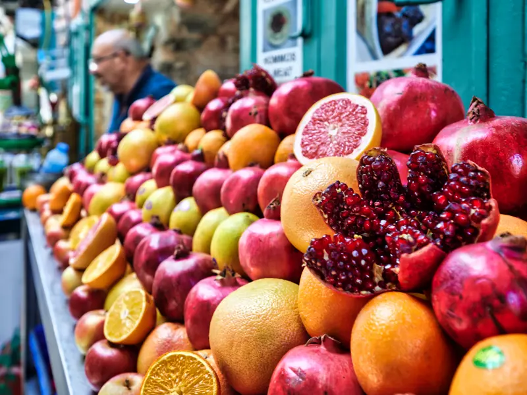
| range to the halved grapefruit at <338, 128> | 852 mm |
| object width the halved grapefruit at <338, 128> | 101 mm |
| width across the opened pomegranate at <400, 222> | 127 mm |
